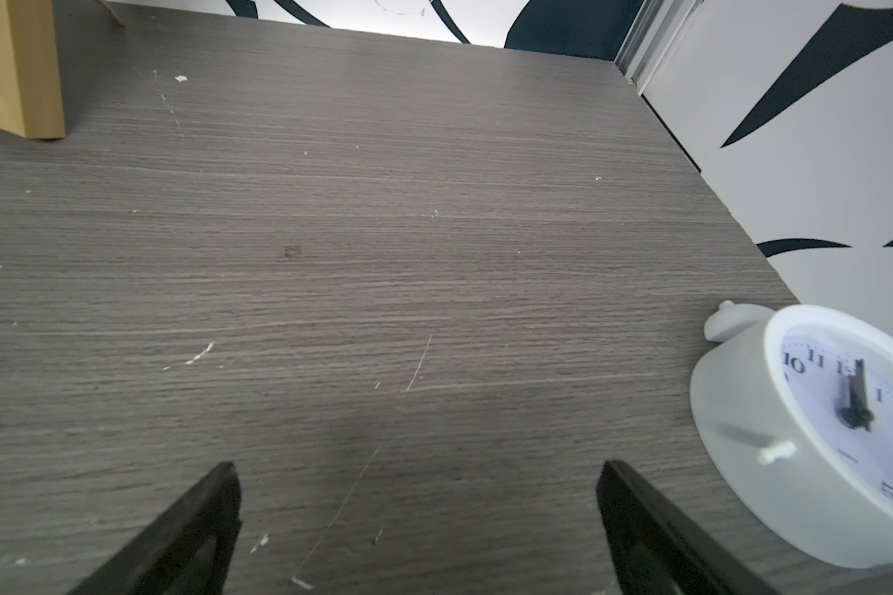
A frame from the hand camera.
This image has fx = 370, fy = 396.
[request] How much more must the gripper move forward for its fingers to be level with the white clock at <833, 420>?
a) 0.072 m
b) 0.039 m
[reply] b
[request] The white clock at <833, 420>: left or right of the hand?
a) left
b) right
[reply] b
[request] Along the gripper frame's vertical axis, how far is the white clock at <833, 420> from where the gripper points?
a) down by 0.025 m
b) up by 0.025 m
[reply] a
